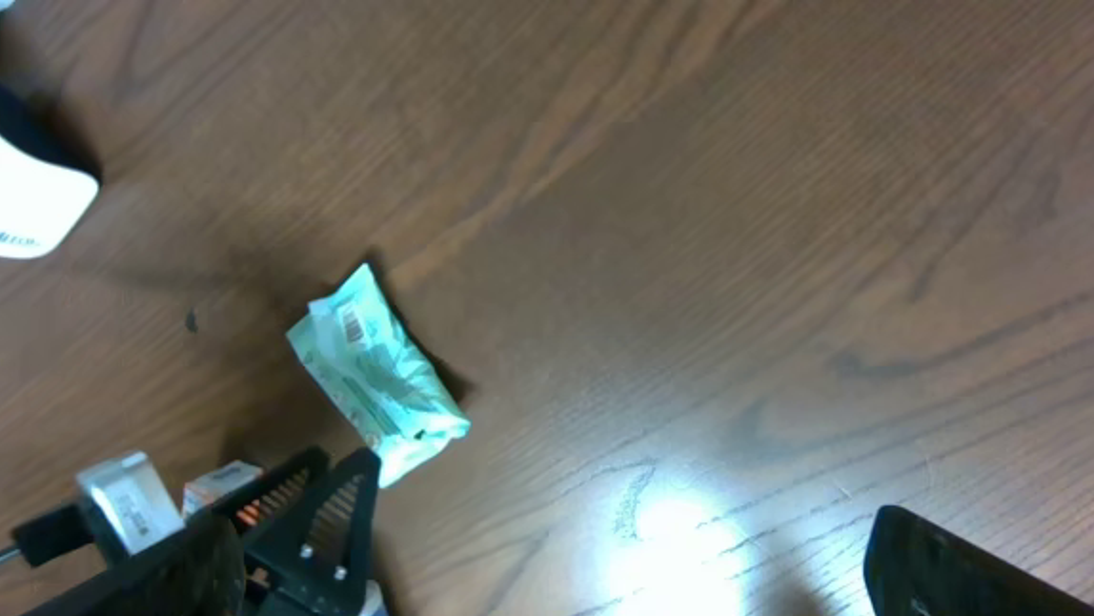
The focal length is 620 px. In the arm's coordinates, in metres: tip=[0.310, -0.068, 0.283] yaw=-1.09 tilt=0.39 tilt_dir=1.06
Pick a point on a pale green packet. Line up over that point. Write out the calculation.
Pale green packet: pixel (361, 355)
Going straight down, the gripper lands at: (650, 351)
Error right in the picture ≈ -0.182 m
Error up in the picture ≈ -0.007 m
Picture right, in the arm's axes = (cos(yaw), sin(yaw)) = (cos(-1.09), sin(-1.09)) = (0.462, -0.887)
Picture up, in the arm's axes = (-sin(yaw), cos(yaw)) = (0.887, 0.462)
Move = error right × picture right + error up × picture up = -0.182 × (0.462, -0.887) + (-0.007) × (0.887, 0.462) = (-0.090, 0.158) m
Goal = tip + move = (0.310, -0.068) + (-0.090, 0.158) = (0.220, 0.090) m
Length of the move = √((-0.090)² + 0.158²) = 0.182 m
Lined up already (within 0.02 m)? 0.182 ≥ 0.02, so no
